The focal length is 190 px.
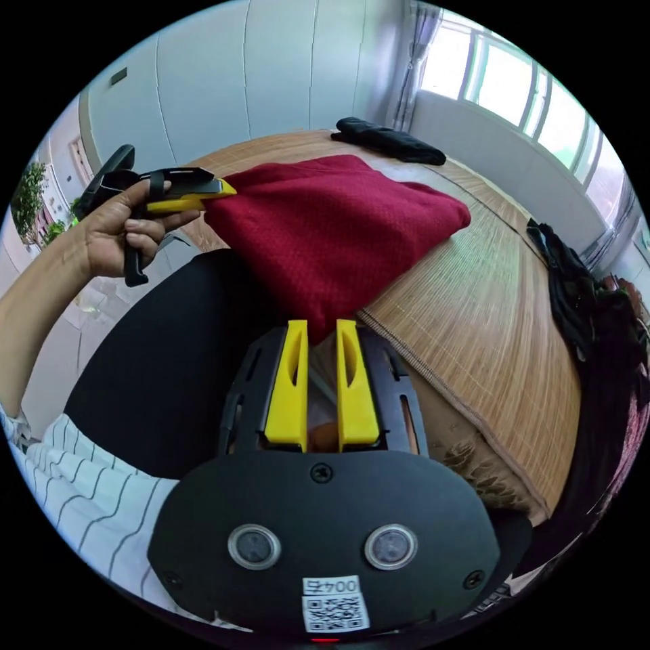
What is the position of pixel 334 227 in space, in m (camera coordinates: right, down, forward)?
(0.011, -0.128, 0.216)

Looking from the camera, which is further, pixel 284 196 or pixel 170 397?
pixel 284 196

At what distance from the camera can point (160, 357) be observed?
0.15m

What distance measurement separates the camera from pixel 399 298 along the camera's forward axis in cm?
26.3

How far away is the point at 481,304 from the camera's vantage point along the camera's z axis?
27.6cm

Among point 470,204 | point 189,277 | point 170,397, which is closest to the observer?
point 170,397

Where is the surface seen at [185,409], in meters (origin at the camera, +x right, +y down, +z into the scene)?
(-0.140, 0.081, 0.149)

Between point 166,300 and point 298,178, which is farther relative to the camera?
point 298,178

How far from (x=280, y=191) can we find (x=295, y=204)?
40 mm

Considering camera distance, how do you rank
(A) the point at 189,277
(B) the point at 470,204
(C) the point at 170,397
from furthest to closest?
(B) the point at 470,204 > (A) the point at 189,277 > (C) the point at 170,397

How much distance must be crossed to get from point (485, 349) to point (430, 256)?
19.5 centimetres

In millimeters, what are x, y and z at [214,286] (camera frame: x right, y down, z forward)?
(-139, -53, 209)

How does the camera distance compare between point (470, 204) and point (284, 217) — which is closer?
point (284, 217)

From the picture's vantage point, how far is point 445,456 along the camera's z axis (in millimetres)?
207

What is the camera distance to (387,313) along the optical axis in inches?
9.85

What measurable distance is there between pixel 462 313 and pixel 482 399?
0.14 m

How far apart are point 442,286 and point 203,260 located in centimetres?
38.2

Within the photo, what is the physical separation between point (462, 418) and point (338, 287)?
9.60 inches

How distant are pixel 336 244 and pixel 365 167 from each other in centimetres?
30.5

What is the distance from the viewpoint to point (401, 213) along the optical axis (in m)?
0.22

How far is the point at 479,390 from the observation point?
210mm

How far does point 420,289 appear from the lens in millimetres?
274

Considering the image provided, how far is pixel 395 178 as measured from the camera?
0.47 m
